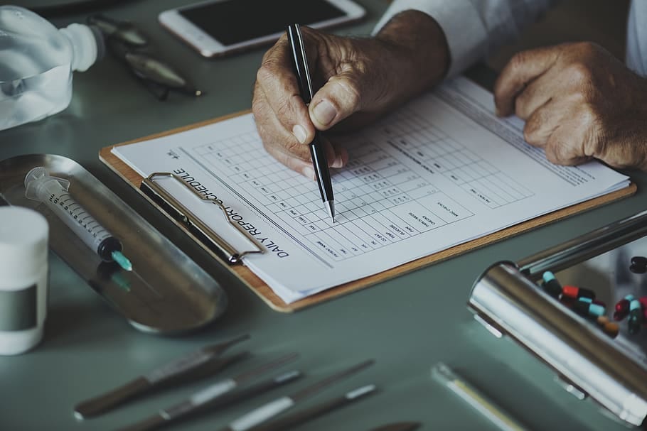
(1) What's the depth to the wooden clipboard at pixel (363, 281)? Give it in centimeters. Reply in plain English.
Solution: The distance between the lens and the wooden clipboard at pixel (363, 281) is 76.8 centimetres.
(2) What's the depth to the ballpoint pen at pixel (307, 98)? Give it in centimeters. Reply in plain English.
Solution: The distance between the lens and the ballpoint pen at pixel (307, 98) is 86.3 centimetres.
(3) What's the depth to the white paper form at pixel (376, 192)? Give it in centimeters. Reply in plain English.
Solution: The distance between the lens and the white paper form at pixel (376, 192) is 85.6 centimetres.
